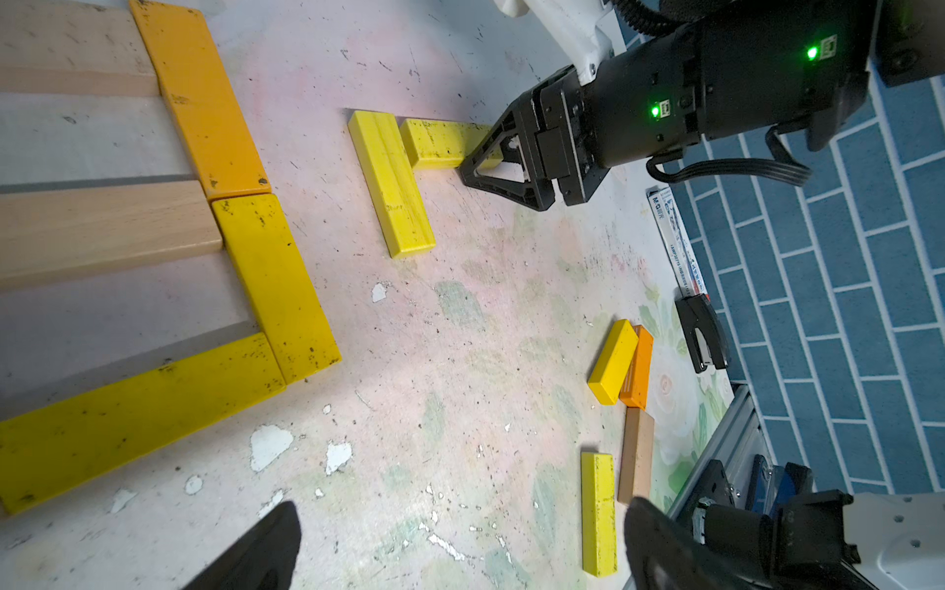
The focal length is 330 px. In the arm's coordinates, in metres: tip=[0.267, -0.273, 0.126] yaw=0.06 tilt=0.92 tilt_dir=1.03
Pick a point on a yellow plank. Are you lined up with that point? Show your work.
Yellow plank: pixel (275, 286)
Spot straight below the gripper: (341, 456)
Error right in the picture ≈ -0.044 m
Error up in the picture ≈ 0.081 m
Picture right, in the arm's axes = (cos(yaw), sin(yaw)) = (cos(0.06), sin(0.06)) = (0.998, 0.060)
Picture up, in the arm's axes = (-sin(yaw), cos(yaw)) = (-0.060, 0.998)
Move = error right × picture right + error up × picture up = -0.044 × (0.998, 0.060) + 0.081 × (-0.060, 0.998) = (-0.049, 0.078) m
Target = tip + move = (0.267, -0.273) + (-0.049, 0.078) = (0.218, -0.195) m
Distance to move = √((-0.049)² + 0.078²) = 0.092 m
Lined up (within 0.02 m)? 0.092 ≥ 0.02, so no
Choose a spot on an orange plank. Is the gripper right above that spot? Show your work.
Orange plank: pixel (199, 98)
Spot straight below the gripper: (341, 456)
Error right in the picture ≈ -0.087 m
Error up in the picture ≈ 0.164 m
Picture right, in the arm's axes = (cos(yaw), sin(yaw)) = (cos(0.06), sin(0.06)) = (0.998, 0.060)
Picture up, in the arm's axes = (-sin(yaw), cos(yaw)) = (-0.060, 0.998)
Move = error right × picture right + error up × picture up = -0.087 × (0.998, 0.060) + 0.164 × (-0.060, 0.998) = (-0.097, 0.158) m
Target = tip + move = (0.267, -0.273) + (-0.097, 0.158) = (0.170, -0.115) m
Distance to move = √((-0.097)² + 0.158²) = 0.185 m
Lined up (within 0.02 m)? 0.185 ≥ 0.02, so no
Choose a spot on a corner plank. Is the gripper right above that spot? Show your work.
Corner plank: pixel (139, 413)
Spot straight below the gripper: (341, 456)
Error right in the picture ≈ -0.086 m
Error up in the picture ≈ 0.023 m
Picture right, in the arm's axes = (cos(yaw), sin(yaw)) = (cos(0.06), sin(0.06)) = (0.998, 0.060)
Picture up, in the arm's axes = (-sin(yaw), cos(yaw)) = (-0.060, 0.998)
Move = error right × picture right + error up × picture up = -0.086 × (0.998, 0.060) + 0.023 × (-0.060, 0.998) = (-0.087, 0.018) m
Target = tip + move = (0.267, -0.273) + (-0.087, 0.018) = (0.180, -0.255) m
Distance to move = √((-0.087)² + 0.018²) = 0.089 m
Lined up (within 0.02 m)? 0.089 ≥ 0.02, so no
